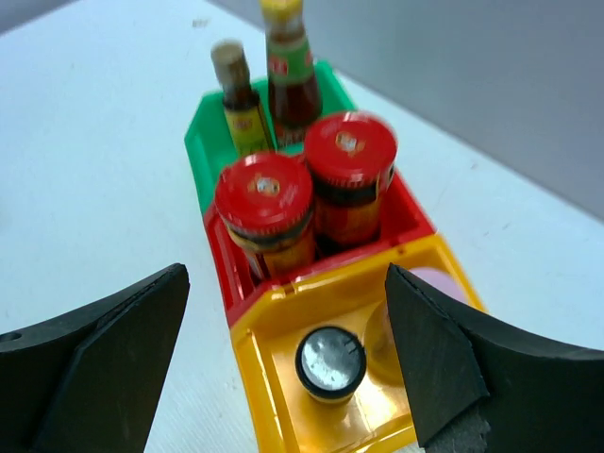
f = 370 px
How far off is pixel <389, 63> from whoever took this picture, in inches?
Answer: 17.5 inches
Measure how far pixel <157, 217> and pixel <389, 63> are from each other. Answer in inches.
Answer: 12.9 inches
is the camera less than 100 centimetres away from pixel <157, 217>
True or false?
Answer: true
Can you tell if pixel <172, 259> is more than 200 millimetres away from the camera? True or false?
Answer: true
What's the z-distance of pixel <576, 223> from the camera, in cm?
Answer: 36.6 centimetres
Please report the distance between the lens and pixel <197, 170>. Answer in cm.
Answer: 39.0 centimetres
